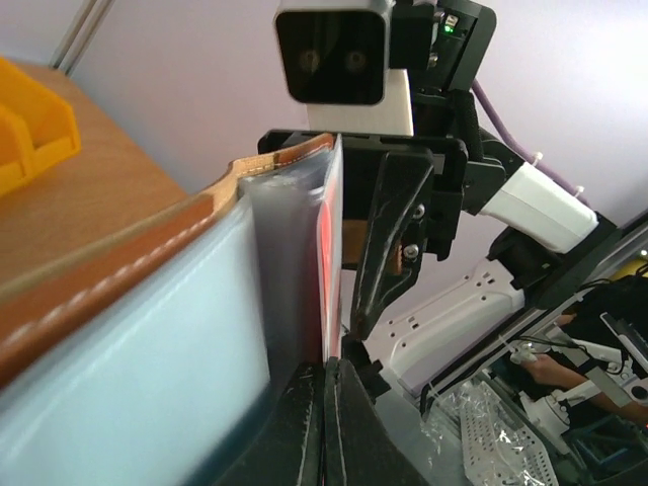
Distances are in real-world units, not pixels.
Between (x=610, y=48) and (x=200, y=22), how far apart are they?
0.698 m

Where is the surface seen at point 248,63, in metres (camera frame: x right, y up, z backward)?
(-0.134, 0.328, -0.731)

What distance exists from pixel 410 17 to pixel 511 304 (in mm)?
397

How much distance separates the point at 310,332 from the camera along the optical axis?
0.092 metres

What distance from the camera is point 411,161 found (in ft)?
0.534

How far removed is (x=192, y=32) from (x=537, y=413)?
4.624 ft

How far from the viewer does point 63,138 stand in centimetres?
54.9

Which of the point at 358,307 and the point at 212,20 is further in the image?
the point at 212,20

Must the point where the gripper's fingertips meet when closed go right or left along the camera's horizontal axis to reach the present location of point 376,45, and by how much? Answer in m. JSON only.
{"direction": "right", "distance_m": 0.020}

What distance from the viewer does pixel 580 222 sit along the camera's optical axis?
0.391 m

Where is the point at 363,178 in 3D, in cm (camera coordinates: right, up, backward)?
(1.9, 2.7, -17.7)

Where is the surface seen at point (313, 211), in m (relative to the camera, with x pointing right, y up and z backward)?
(-0.002, 0.006, -0.083)

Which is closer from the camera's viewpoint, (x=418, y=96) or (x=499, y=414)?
(x=418, y=96)

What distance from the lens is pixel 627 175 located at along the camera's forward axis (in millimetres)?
667

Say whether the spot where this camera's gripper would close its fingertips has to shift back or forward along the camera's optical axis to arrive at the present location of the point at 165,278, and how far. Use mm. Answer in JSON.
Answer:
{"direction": "back", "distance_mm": 32}

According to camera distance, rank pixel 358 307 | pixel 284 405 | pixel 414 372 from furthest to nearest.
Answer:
1. pixel 414 372
2. pixel 358 307
3. pixel 284 405

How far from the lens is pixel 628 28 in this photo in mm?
617

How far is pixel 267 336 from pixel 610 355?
2.731 ft

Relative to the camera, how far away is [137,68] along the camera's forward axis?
2.531 ft

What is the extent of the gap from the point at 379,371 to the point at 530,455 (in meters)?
0.592

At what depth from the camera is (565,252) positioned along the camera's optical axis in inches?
16.52

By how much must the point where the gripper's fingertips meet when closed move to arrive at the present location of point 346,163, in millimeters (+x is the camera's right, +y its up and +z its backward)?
(11, 67, -79)

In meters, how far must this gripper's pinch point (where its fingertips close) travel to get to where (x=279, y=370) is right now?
0.011

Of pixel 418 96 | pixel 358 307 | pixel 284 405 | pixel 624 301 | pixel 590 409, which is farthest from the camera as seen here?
pixel 590 409

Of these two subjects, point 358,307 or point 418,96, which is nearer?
point 358,307

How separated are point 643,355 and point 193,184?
815 millimetres

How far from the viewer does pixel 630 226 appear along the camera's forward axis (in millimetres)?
679
